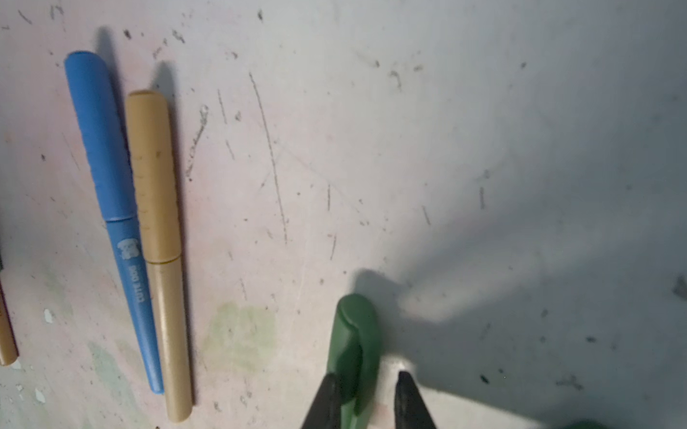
Along the camera's optical axis, how much farther is the spot at pixel (x=41, y=424) than the spot at pixel (x=228, y=153) (cm)? A rough figure will do. Spell it out. -> Seventeen centimetres.
I'd like the distance from the camera to the spot at pixel (x=554, y=181). I need it in cm. A rough figure will do. Spell it out. -> Seven centimetres.
Is the spot at pixel (x=630, y=428) nearer to the camera than the spot at pixel (x=198, y=199), or the other way round? -> The spot at pixel (x=630, y=428).
